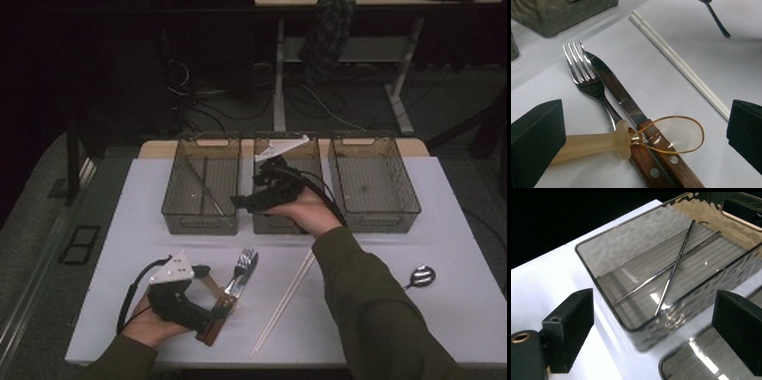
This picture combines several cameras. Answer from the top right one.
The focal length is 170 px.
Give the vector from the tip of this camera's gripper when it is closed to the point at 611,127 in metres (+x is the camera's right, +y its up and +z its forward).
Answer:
(-0.026, -0.020, 0.025)

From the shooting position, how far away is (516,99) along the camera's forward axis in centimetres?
13.9

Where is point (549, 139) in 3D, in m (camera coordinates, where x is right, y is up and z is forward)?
(-0.036, -0.019, 0.069)

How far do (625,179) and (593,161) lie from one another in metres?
0.025

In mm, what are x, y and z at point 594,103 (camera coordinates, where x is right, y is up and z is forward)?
(-38, -8, 151)

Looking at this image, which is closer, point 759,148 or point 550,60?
point 759,148

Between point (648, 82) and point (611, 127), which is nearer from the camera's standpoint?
point (611, 127)

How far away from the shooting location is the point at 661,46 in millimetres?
225

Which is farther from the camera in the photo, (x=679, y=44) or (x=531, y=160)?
(x=679, y=44)

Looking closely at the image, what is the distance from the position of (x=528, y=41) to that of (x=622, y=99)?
0.434 feet

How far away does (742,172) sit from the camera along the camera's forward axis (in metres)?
0.136

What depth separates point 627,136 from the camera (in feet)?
0.372

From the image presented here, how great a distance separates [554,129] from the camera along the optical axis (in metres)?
0.072

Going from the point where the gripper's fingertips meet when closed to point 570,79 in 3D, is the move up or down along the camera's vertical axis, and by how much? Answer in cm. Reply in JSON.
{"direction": "up", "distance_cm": 2.2}

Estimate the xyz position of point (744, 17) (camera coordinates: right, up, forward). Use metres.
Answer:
(0.219, 0.156, 0.352)

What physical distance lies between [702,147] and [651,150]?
0.050 meters

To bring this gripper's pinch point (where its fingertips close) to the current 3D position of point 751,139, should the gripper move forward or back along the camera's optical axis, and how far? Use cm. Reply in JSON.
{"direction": "back", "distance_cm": 4.1}

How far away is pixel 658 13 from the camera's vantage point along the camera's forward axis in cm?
29.4

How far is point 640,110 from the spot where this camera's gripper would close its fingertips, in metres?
0.035

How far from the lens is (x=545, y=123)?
0.217 feet

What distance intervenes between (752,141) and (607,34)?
203 mm

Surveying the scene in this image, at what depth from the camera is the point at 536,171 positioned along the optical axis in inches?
2.42

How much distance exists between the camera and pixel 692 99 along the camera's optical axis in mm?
177

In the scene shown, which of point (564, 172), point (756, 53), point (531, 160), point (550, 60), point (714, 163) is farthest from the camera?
point (756, 53)

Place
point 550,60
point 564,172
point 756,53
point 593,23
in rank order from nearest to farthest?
point 564,172 → point 550,60 → point 593,23 → point 756,53

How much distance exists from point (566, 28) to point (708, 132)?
8.04 inches

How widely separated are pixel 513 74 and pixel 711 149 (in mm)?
190
